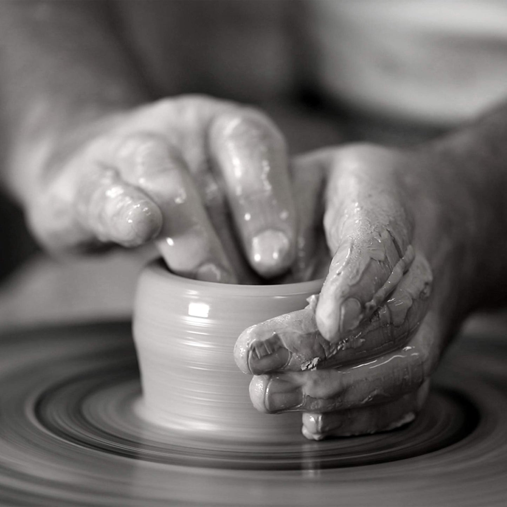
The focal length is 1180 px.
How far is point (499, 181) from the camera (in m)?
0.74
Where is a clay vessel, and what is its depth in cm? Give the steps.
Position in the image: (206, 353)
Edge pixels: (160, 260), (235, 440)
Apparent size = √((235 − 160)² + (440 − 260)²) = 195 px
True size ≈ 9.3 cm
Distance from the camera = focal length × true size / apparent size = 1180 × 9.3 / 195 = 56.3 cm
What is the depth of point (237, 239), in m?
0.63
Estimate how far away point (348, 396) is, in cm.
53.3
